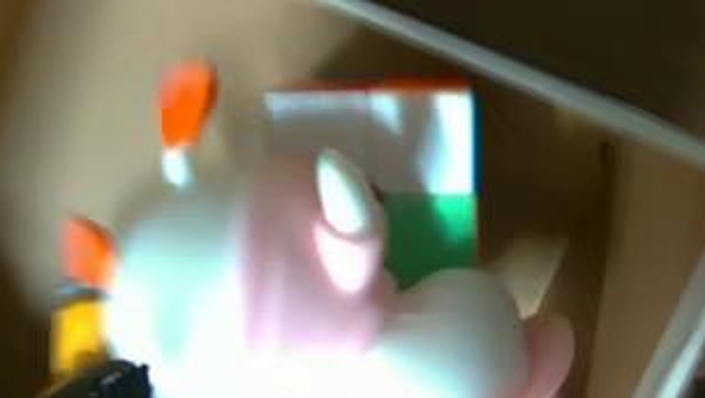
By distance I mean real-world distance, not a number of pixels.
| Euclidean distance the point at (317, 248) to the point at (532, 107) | 96 millimetres. |
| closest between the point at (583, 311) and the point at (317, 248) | The point at (317, 248). |
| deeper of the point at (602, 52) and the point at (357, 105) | The point at (602, 52). |
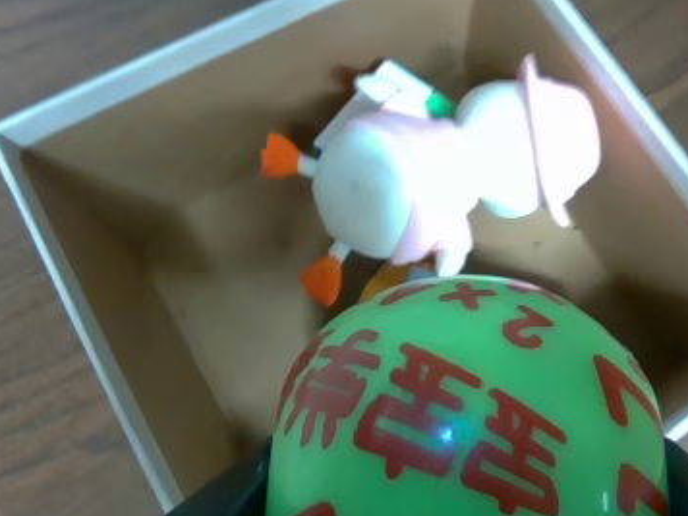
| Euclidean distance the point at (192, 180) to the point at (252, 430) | 112 millimetres. |
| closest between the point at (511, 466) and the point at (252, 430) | The point at (511, 466). |
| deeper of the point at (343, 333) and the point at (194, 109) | The point at (194, 109). |
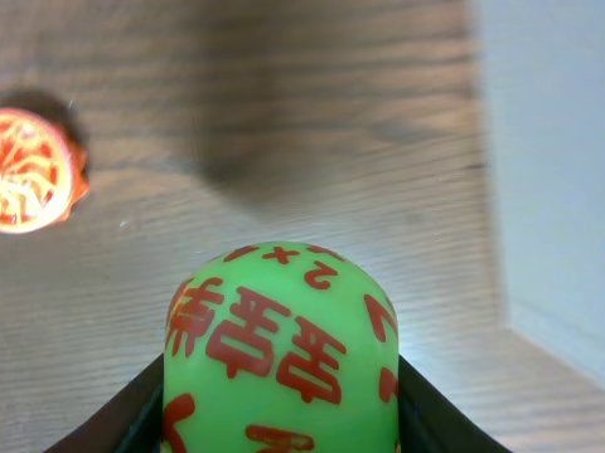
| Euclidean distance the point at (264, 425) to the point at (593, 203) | 212 millimetres. |
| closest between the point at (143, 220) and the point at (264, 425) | The point at (264, 425). |
